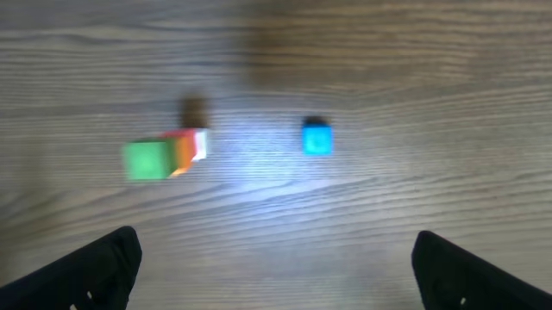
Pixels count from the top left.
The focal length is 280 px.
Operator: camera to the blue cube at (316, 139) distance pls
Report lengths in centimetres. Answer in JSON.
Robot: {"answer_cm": 26.3}
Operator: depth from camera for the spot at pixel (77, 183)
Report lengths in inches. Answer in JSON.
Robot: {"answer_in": 12.5}
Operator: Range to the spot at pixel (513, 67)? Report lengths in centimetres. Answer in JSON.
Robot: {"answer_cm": 26.5}
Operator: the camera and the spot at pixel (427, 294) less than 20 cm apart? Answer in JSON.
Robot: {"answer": true}
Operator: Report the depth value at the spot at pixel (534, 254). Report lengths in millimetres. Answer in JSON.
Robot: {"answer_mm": 308}
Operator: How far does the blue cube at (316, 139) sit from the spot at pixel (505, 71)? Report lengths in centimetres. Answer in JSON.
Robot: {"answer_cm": 19.3}
